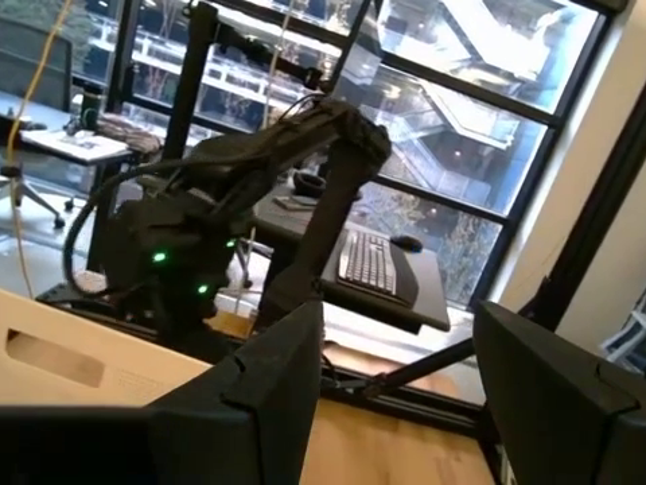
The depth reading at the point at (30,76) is 263 cm.
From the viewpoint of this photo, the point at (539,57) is 316 cm away.
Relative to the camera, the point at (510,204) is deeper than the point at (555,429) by 340 cm.
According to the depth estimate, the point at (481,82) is 323 cm from the camera.
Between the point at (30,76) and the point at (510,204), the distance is 341 cm.
